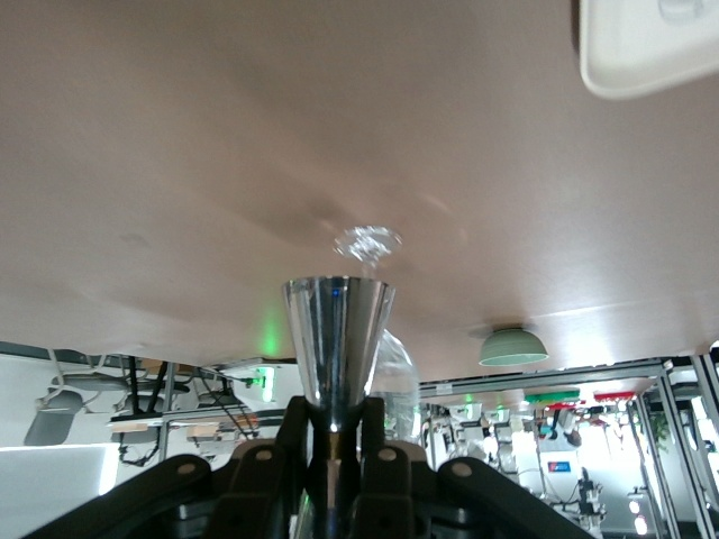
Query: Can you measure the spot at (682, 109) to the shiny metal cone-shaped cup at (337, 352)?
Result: 290 mm
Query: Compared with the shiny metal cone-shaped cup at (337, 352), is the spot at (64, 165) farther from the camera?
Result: yes
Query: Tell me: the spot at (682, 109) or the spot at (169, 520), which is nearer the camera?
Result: the spot at (169, 520)
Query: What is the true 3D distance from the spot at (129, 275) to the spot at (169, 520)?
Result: 452 mm
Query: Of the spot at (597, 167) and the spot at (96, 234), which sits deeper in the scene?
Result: the spot at (96, 234)
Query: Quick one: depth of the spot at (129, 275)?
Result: 498 mm
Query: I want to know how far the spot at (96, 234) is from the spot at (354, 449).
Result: 364 mm
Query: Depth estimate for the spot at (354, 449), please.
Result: 143 mm
